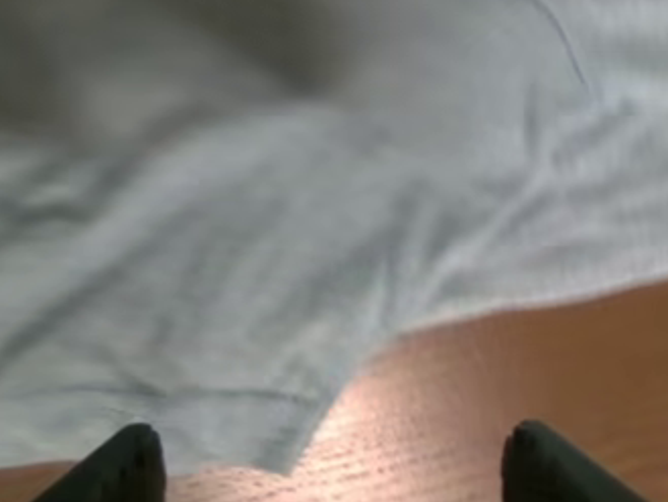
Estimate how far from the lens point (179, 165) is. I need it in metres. 0.149 m
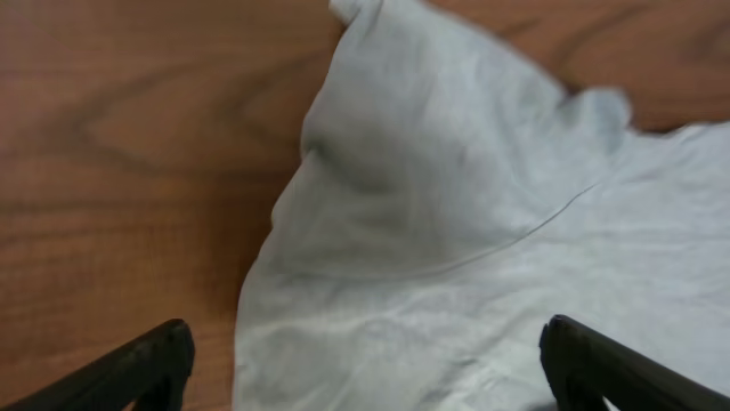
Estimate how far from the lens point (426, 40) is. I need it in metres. 0.232 m
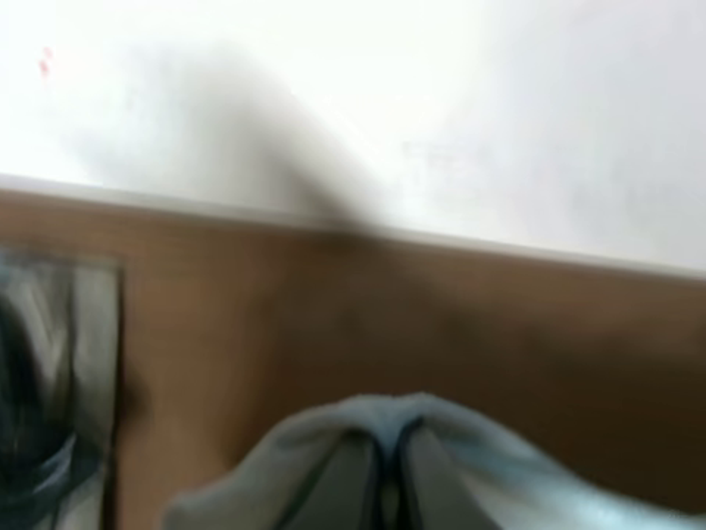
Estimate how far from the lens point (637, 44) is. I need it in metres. 0.310 m
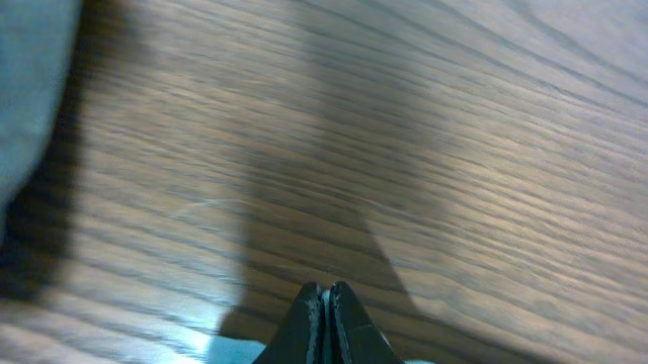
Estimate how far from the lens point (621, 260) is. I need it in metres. 0.168 m
